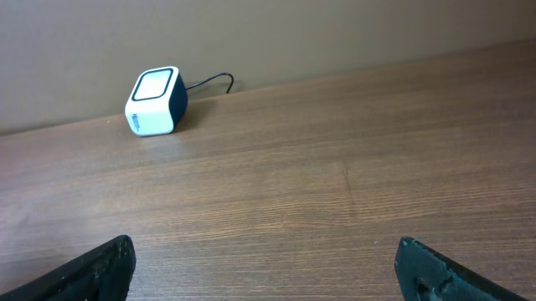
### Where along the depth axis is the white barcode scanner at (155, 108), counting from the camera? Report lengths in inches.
Estimated at 19 inches.

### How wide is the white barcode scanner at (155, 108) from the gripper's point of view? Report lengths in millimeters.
Approximately 113 millimeters.

